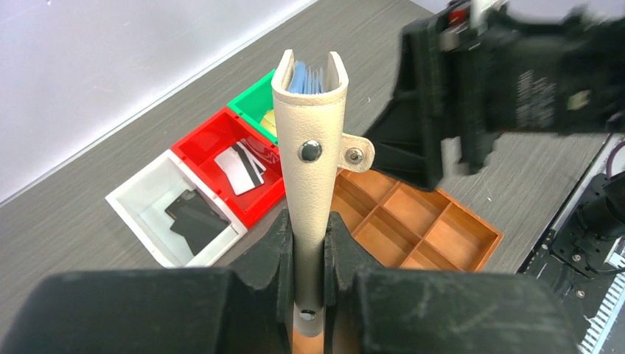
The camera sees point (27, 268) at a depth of 507 millimetres.
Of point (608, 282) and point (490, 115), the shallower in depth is point (490, 115).
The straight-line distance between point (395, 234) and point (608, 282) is 329 millimetres.
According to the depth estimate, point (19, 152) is 546 millimetres from the camera.
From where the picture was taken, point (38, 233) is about 534 millimetres away.
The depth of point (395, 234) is 525 millimetres.
